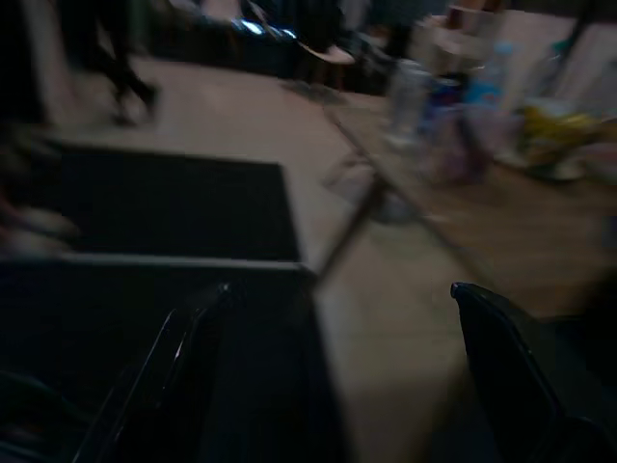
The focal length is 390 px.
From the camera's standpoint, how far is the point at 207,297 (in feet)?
0.301

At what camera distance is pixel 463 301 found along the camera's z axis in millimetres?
104

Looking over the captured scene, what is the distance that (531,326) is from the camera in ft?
0.266

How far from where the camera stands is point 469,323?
100 mm

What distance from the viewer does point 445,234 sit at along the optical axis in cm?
58.6

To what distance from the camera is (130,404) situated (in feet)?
0.220

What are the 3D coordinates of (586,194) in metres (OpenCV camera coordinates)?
(0.676, -0.077, 0.944)

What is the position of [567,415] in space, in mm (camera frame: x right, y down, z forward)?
(42, 31, 63)

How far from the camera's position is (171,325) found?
8.2cm

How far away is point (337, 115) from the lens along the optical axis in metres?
0.944

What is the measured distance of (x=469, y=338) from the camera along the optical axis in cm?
10.0

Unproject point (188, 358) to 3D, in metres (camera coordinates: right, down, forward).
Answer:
(-0.024, 0.026, 0.078)
